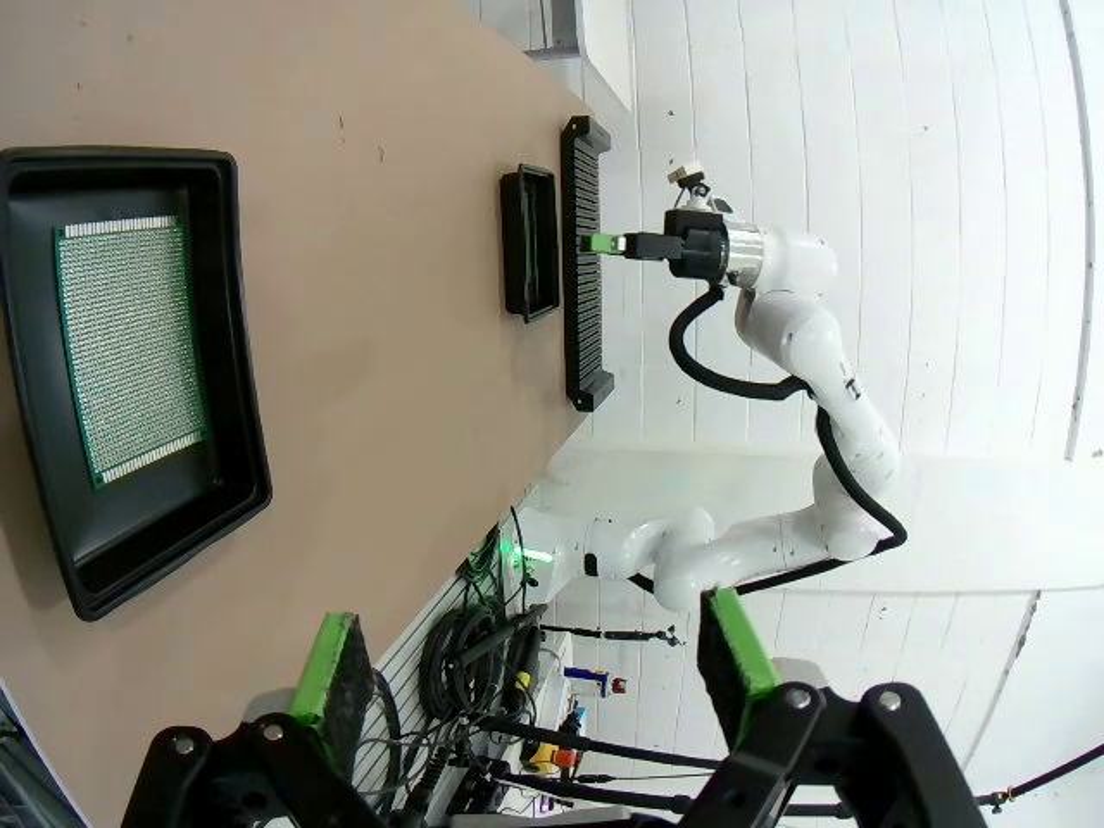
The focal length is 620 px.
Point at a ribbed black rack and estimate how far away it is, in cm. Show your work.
Location: (583, 138)
Edge pixels: (584, 116), (589, 411)
Size in pixels = sqrt((589 - 584)^2 + (411 - 116)^2) = 295 px
Actual size: about 48.4 cm
Depth = focal length * actual size / size in pixels = 620 * 48.4 / 295 = 101.7 cm
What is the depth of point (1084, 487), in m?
1.760
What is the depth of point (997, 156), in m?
1.645
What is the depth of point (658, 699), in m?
2.527
